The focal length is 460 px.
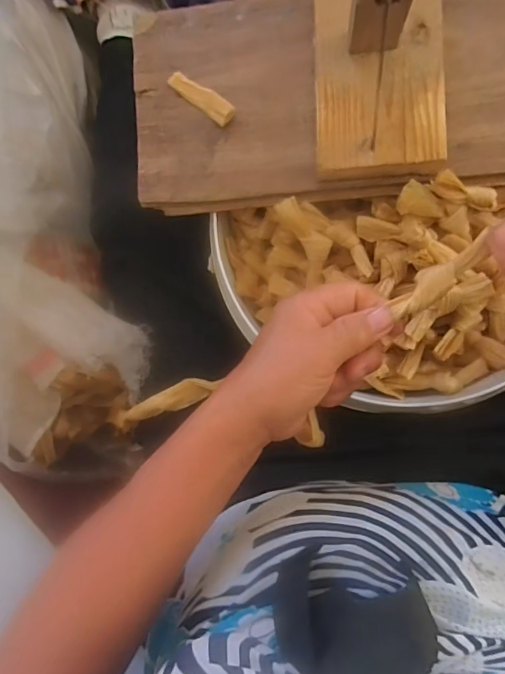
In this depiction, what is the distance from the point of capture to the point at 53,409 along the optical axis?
499mm

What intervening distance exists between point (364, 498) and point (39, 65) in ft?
1.770

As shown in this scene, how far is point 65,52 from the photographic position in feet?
1.850

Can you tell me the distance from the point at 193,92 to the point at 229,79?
1.18 inches

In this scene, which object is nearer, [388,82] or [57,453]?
[388,82]

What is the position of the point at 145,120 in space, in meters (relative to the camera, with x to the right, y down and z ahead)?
(-0.086, -0.174, 0.371)

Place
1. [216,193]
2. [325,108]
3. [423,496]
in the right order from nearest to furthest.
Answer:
[423,496]
[325,108]
[216,193]

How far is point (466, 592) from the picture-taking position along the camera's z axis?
0.783 ft

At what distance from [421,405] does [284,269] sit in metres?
0.159

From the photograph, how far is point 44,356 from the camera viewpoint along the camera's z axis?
0.472 metres

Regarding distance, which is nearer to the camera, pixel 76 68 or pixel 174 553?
pixel 174 553

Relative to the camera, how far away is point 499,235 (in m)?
0.240

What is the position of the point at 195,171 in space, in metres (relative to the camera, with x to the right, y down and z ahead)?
(-0.044, -0.129, 0.359)

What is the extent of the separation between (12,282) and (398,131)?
0.351 metres

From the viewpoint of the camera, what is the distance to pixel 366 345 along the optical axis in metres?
0.271

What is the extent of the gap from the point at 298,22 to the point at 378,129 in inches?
4.49

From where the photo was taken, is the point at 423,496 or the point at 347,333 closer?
the point at 347,333

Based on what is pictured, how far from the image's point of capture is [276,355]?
0.865ft

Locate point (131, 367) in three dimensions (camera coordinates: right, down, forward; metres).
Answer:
(-0.119, 0.030, 0.450)

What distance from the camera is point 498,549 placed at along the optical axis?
0.853ft

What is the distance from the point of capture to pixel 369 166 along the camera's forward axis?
1.068ft

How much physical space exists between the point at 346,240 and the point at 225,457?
194 millimetres

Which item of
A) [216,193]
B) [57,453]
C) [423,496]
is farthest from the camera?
[57,453]
